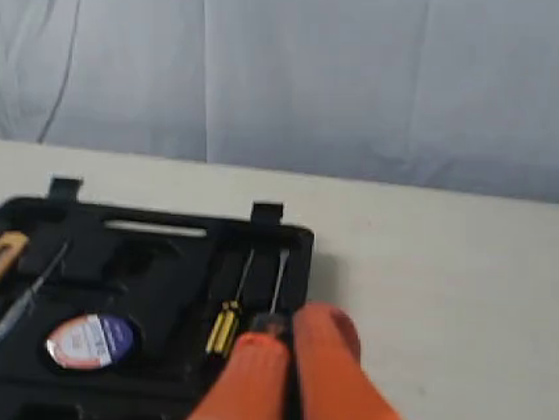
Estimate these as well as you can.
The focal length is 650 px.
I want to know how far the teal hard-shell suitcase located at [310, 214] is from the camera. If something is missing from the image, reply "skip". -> skip
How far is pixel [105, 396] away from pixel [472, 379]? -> 9.1 inches
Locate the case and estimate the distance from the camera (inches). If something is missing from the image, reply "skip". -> [153, 279], 19.7 inches
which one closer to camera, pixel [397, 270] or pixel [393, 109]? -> pixel [397, 270]
